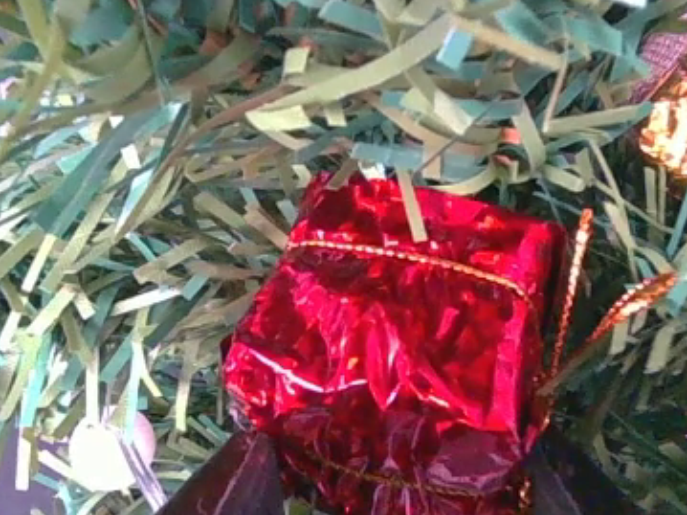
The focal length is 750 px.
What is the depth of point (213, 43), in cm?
6.6
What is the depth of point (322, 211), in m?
0.09
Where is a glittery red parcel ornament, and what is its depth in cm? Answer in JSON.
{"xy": [385, 358], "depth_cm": 7.8}
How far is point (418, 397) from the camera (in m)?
0.08
